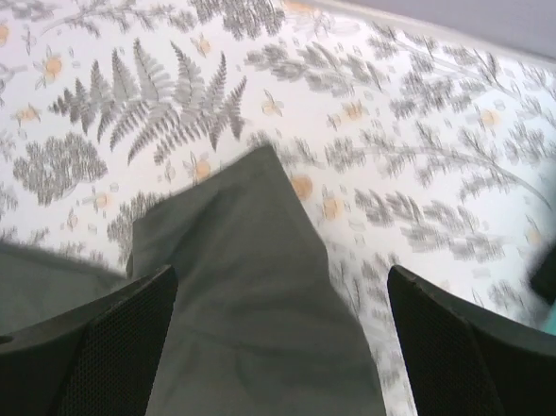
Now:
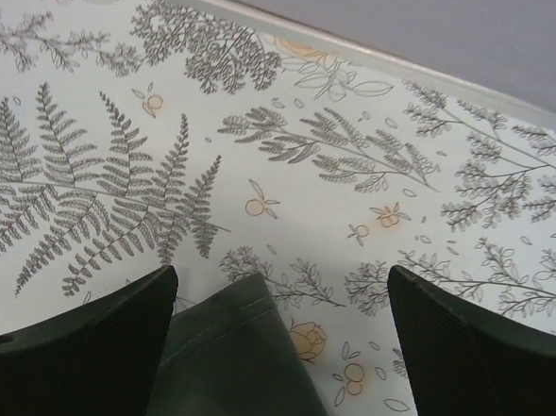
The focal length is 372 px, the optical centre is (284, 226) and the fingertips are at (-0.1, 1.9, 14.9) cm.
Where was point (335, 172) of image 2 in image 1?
[320, 85]
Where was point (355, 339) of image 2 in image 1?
[330, 183]
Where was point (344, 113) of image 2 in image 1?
[326, 47]
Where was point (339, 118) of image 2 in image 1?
[323, 50]
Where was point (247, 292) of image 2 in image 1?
[262, 154]
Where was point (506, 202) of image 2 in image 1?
[435, 98]
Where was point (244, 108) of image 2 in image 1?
[261, 48]
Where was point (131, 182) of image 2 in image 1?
[192, 97]
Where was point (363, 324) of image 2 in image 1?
[336, 175]
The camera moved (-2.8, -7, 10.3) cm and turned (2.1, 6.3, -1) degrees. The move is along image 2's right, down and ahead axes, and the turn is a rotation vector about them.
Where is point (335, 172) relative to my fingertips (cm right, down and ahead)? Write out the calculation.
In image 1: (320, 85)
Lens distortion: small
Corrected for the turn = (320, 85) rotated by (-2.1, -6.3, 1) degrees = (281, 101)
Parallax in y = 101 − 172 = -71 px
Pixels from centre = 101 − 226 = -125 px
Depth = (focal length × move down − pixels from centre × move ahead) / parallax = (372 × (-7) − (-125) × 10.3) / (-71) = (-2604 − (-1287.5)) / (-71) = -1316.5 / (-71) = 18.5 cm
Right of the camera = (x − centre x) × depth / focal length = (335 − 284) × 18.5 / 372 = 2.5 cm
Down from the camera = (y − centre y) × depth / focal length = (172 − 226) × 18.5 / 372 = -2.7 cm
Offset = (right, down, depth) − fingertips = (2.5, -2.7, 18.5) − (-0.1, 1.9, 14.9) = (2.6, -4.6, 3.6) cm
Is that point where the fingertips would close? no
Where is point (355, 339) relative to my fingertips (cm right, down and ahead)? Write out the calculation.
In image 1: (330, 183)
Lens distortion: small
Corrected for the turn = (330, 183) rotated by (-2.1, -6.3, 1) degrees = (289, 197)
Parallax in y = 197 − 339 = -142 px
Pixels from centre = 197 − 226 = -29 px
Depth = (focal length × move down − pixels from centre × move ahead) / parallax = (372 × (-7) − (-29) × 10.3) / (-142) = (-2604 − (-298.7)) / (-142) = -2305.3 / (-142) = 16.2 cm
Right of the camera = (x − centre x) × depth / focal length = (355 − 284) × 16.2 / 372 = 3.1 cm
Down from the camera = (y − centre y) × depth / focal length = (339 − 226) × 16.2 / 372 = 4.9 cm
Offset = (right, down, depth) − fingertips = (3.1, 4.9, 16.2) − (-0.1, 1.9, 14.9) = (3.2, 3.0, 1.3) cm
Is that point where the fingertips would close? no
